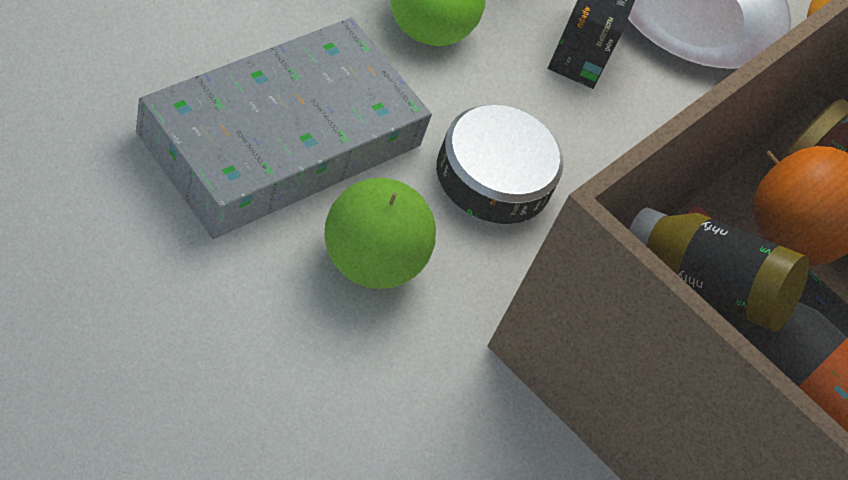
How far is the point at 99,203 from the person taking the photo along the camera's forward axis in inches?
34.60

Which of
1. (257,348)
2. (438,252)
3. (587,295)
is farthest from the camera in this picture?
(438,252)

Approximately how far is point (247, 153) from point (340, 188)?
7.8cm

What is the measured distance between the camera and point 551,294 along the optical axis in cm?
80.8

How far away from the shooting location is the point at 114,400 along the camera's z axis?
0.804 metres

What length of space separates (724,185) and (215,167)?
383 millimetres

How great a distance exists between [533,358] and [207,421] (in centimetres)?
20.6

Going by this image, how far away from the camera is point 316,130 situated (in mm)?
906

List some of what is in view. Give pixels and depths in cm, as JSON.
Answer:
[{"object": "box", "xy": [590, 39], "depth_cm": 100.2}, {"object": "bottle", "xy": [727, 265], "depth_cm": 76.0}]

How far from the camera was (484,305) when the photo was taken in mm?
904

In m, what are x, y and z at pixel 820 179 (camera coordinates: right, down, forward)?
(0.247, -0.038, 0.848)

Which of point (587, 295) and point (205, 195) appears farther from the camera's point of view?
point (205, 195)

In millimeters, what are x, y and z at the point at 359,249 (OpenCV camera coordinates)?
(-40, 6, 844)

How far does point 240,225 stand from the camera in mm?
891

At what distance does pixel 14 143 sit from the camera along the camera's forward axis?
0.890 m

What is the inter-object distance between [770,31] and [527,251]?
0.320 meters

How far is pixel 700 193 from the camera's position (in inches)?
39.41
